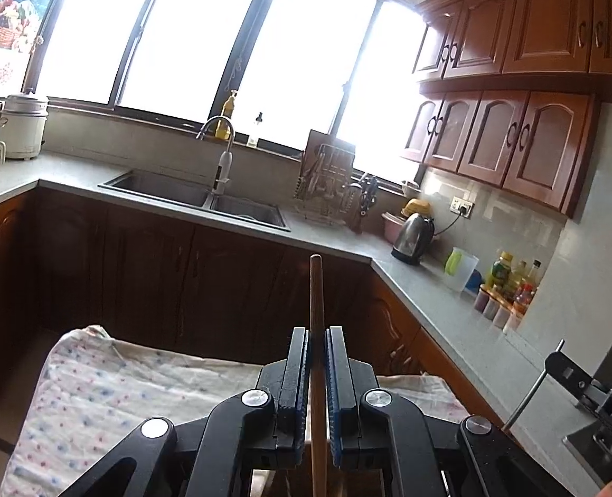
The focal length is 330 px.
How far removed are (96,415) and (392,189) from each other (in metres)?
1.898

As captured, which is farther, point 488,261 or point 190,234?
point 488,261

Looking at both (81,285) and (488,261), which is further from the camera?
(488,261)

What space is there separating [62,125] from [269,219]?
4.446 feet

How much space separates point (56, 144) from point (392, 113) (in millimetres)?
2044

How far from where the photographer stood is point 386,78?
1817 mm

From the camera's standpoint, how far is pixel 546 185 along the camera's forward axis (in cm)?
84.9

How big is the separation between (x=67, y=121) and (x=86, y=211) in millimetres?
845

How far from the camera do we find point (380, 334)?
1.145 metres

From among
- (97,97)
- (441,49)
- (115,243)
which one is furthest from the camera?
(97,97)

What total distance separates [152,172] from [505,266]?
68.22 inches

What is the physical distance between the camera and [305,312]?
137.4cm

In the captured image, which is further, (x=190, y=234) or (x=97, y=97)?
(x=97, y=97)

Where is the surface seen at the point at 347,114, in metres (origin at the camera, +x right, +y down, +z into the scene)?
(0.247, -0.812, 1.857)

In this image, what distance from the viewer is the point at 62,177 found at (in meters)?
1.040

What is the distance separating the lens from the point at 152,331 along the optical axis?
4.189 feet

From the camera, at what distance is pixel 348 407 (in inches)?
2.99

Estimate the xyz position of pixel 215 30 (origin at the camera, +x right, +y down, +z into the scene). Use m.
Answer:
(-0.533, -1.262, 1.535)

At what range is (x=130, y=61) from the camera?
1.474 metres

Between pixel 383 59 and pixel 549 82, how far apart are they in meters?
1.226

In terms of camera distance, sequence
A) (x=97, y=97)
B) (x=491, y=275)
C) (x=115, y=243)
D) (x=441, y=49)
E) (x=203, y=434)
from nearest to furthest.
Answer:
(x=203, y=434)
(x=115, y=243)
(x=491, y=275)
(x=441, y=49)
(x=97, y=97)

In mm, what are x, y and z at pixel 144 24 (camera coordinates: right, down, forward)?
(-962, -1324, 1415)

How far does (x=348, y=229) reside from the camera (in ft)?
5.635
